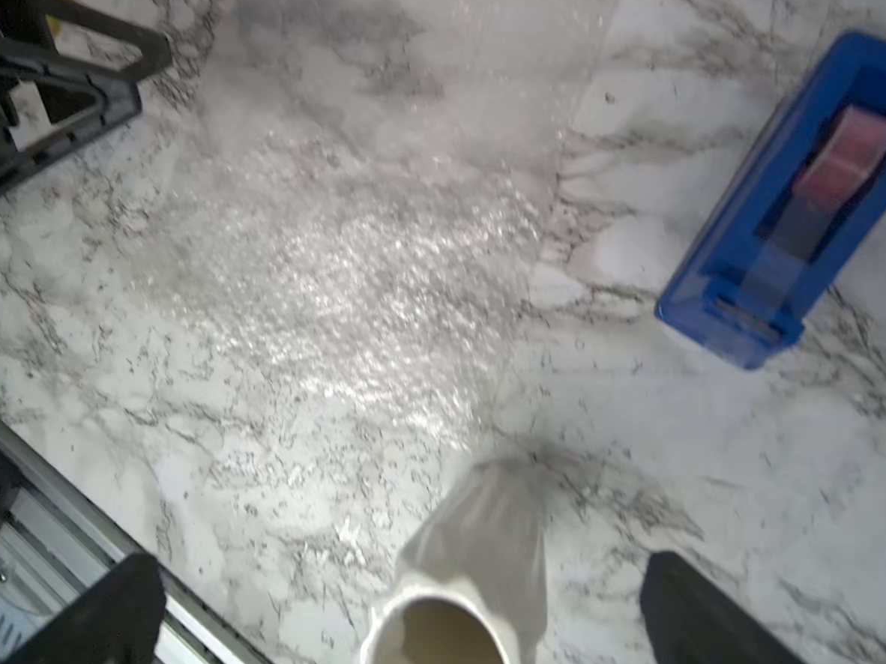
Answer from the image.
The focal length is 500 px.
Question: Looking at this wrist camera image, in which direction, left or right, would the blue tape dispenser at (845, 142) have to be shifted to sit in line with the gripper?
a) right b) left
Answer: b

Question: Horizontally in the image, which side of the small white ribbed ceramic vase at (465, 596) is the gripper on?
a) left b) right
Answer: a

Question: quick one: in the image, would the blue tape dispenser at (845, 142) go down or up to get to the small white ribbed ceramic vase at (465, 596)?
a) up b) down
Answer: b

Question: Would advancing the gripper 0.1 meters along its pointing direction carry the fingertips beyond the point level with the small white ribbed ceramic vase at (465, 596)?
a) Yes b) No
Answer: a

